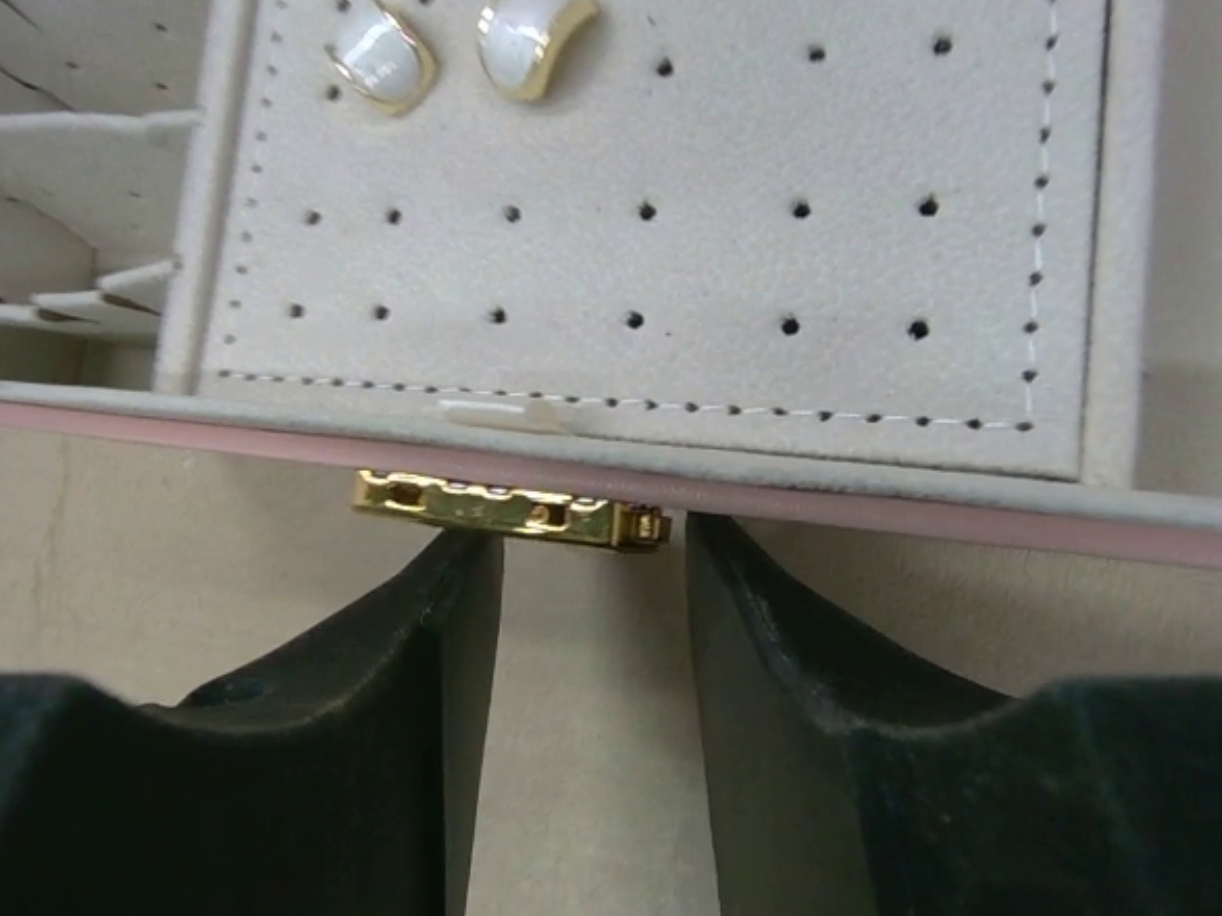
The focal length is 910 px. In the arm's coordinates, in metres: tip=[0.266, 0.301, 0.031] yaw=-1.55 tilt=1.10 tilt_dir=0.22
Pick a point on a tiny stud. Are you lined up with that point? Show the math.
Tiny stud: at (538, 9)
Where the gripper would land if lowered vertically: (592, 523)
Offset right in the picture ≈ 0.018 m, ignoring height (the point only appears left of the landing spot because of the viewpoint)
Offset up in the picture ≈ 0.052 m
Picture right, in the arm's axes = (cos(yaw), sin(yaw)) = (cos(-1.55), sin(-1.55)) = (0.021, -1.000)
Picture up, in the arm's axes = (-sin(yaw), cos(yaw)) = (1.000, 0.021)
Move = offset right · picture right + offset up · picture up = 0.018 · (0.021, -1.000) + 0.052 · (1.000, 0.021) = (0.052, -0.017) m
Goal = tip + move = (0.266, 0.301) + (0.052, -0.017) = (0.318, 0.284) m
Length of the move = √(0.052² + (-0.017)²) = 0.055 m
Lined up (within 0.02 m)? 0.055 ≥ 0.02, so no
